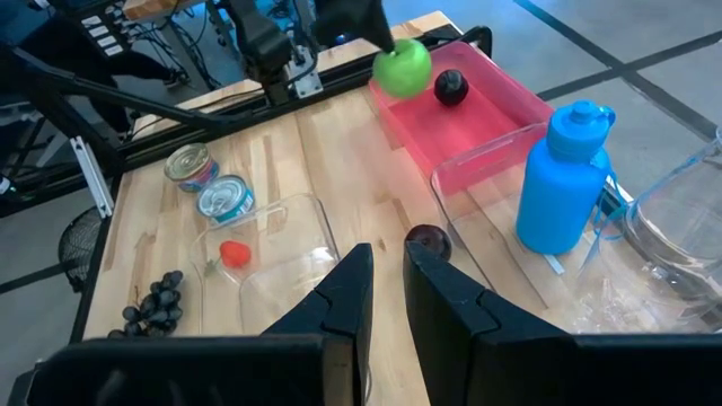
The picture puts pixel (350, 199) at a depth of 0.567 m.
Given pixel (274, 355) and pixel (99, 97), the farther one from the lens is pixel (99, 97).
Checking pixel (384, 205) against pixel (340, 63), the one with less depth is pixel (384, 205).
Measured from the camera, pixel (627, 40) is 1.973 m away.
Pixel (60, 250) sits 1.167 m from the camera.
